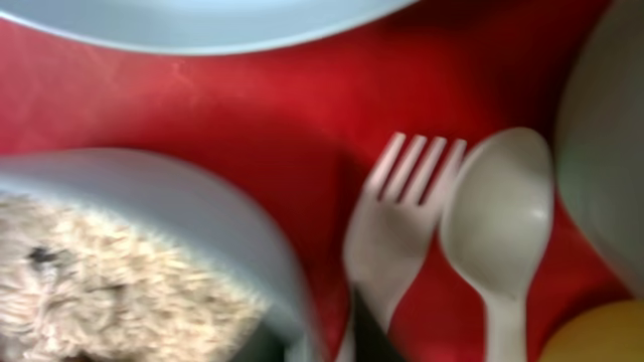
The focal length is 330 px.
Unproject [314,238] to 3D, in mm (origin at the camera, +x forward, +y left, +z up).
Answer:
(107, 3, -19)

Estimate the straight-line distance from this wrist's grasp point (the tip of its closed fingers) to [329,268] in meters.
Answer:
0.016

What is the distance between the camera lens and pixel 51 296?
103mm

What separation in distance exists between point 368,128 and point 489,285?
2.70 inches

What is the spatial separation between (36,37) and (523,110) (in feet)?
0.431

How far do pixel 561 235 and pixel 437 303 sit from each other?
47 mm

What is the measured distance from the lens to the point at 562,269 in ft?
0.370

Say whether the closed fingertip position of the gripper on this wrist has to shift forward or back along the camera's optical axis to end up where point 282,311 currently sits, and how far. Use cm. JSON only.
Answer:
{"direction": "back", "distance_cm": 2.2}

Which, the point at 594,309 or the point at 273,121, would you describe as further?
the point at 594,309

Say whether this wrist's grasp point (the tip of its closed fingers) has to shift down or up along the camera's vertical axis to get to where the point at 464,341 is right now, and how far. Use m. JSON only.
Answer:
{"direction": "down", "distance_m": 0.028}

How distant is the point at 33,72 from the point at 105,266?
5.9 cm

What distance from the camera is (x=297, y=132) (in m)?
0.094

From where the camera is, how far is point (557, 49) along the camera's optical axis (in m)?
0.087

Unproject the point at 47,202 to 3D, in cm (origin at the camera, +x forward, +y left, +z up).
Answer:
(9.6, 8.1, -0.6)

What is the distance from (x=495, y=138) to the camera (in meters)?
0.094

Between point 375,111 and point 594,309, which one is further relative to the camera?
point 594,309

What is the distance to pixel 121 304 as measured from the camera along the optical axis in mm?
108

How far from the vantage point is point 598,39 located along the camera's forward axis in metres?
0.085

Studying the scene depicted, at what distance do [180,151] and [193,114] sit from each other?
0.012 meters

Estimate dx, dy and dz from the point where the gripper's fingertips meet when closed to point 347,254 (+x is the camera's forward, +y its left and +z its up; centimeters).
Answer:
(1.1, -0.9, 1.0)

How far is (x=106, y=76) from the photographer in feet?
0.283

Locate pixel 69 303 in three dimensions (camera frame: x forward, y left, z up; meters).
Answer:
(0.105, 0.082, -0.039)

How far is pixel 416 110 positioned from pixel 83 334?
0.129m

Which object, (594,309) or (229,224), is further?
(594,309)

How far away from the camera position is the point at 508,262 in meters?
0.107
